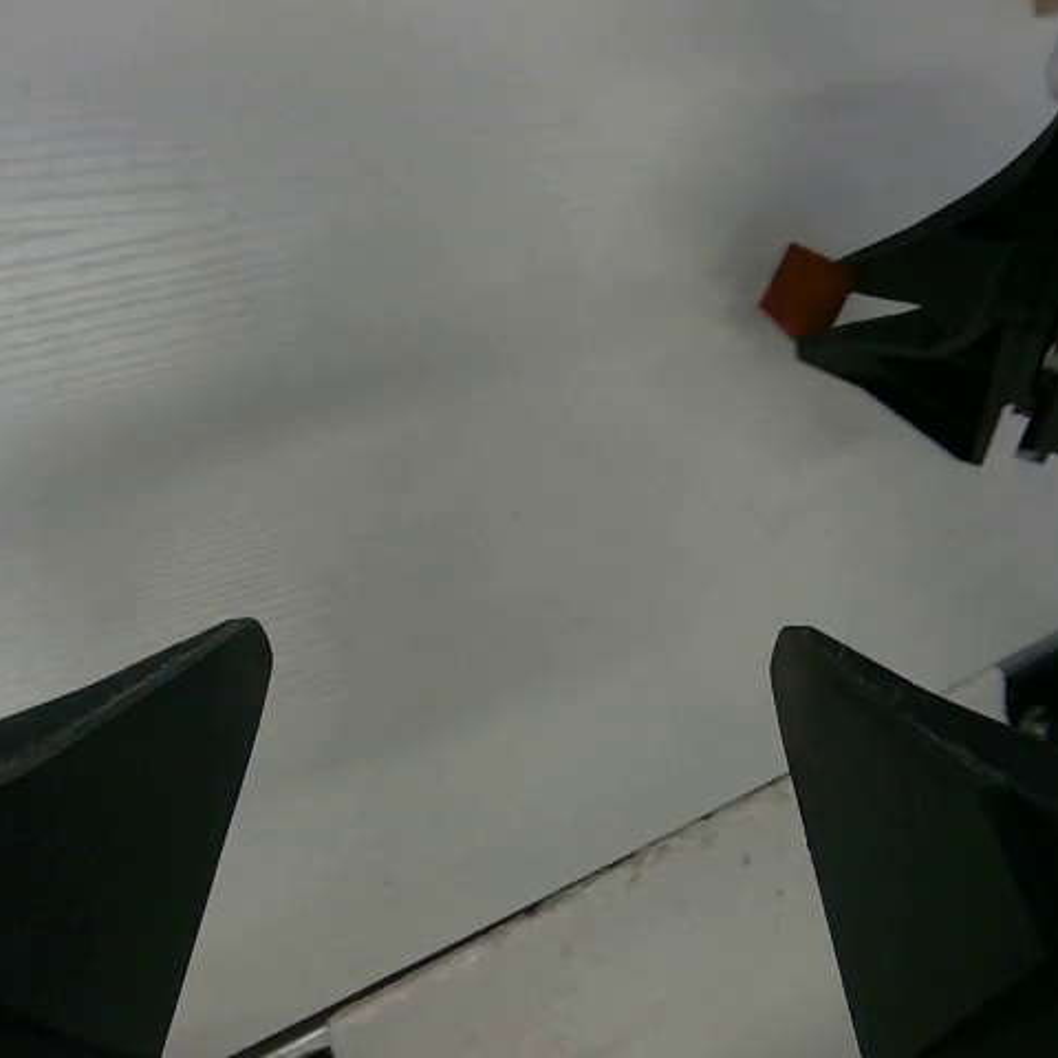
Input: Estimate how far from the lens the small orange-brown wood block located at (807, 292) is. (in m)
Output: 0.329 meters
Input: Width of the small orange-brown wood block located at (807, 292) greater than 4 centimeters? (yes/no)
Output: no
